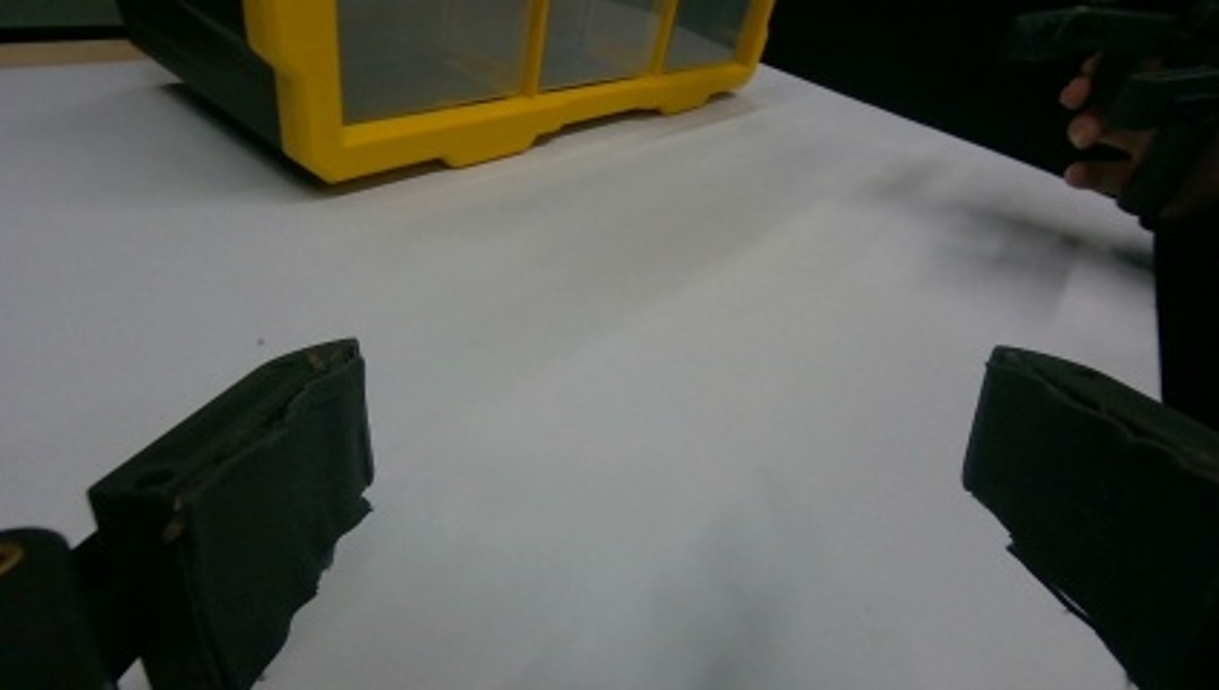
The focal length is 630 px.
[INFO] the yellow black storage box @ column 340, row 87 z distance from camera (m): 0.252
